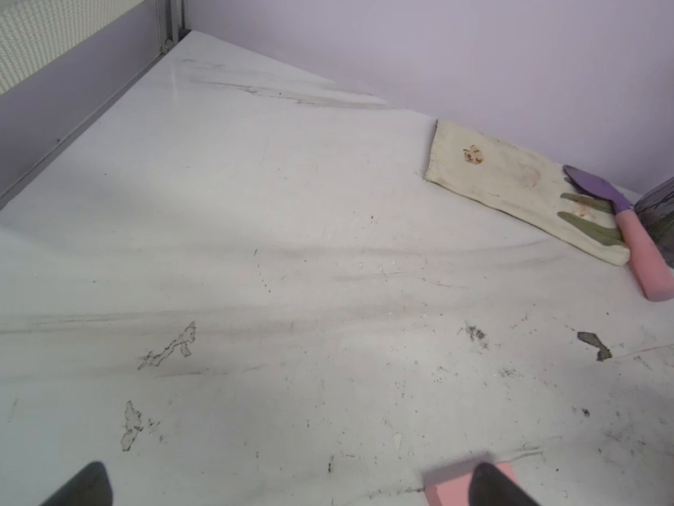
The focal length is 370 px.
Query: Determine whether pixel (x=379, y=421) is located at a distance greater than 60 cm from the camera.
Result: no
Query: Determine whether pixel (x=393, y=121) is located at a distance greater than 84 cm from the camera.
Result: no
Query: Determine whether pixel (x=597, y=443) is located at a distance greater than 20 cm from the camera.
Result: yes
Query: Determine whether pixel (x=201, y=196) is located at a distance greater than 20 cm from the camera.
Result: yes
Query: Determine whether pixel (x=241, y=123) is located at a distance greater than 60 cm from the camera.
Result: no
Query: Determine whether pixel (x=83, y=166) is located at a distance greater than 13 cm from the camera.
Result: yes
